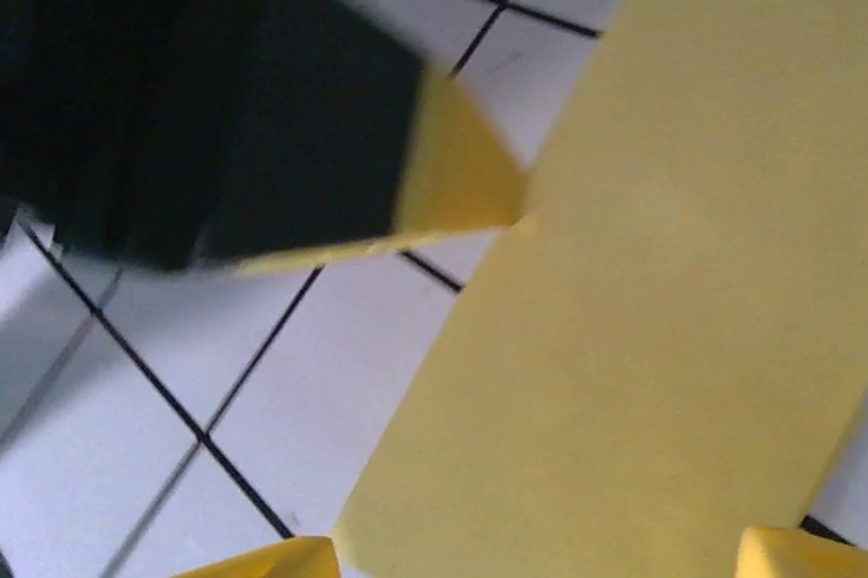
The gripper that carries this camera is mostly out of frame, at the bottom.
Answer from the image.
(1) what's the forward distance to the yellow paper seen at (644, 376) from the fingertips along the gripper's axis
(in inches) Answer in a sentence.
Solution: The yellow paper seen at (644, 376) is 2.7 inches ahead.
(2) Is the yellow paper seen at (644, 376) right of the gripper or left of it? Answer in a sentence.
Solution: I'd say right.
